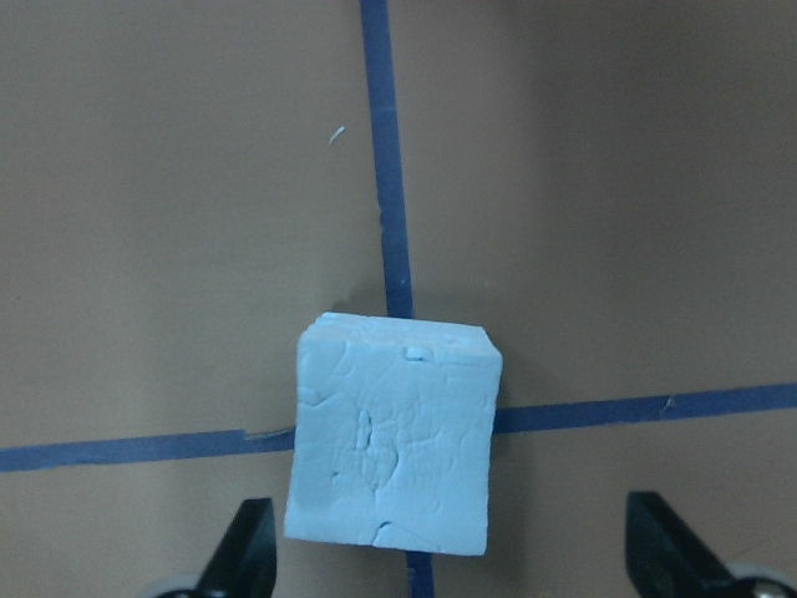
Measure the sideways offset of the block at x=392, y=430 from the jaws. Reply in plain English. To line the gripper up with the block at x=392, y=430, it needs to move 0.6 in left.
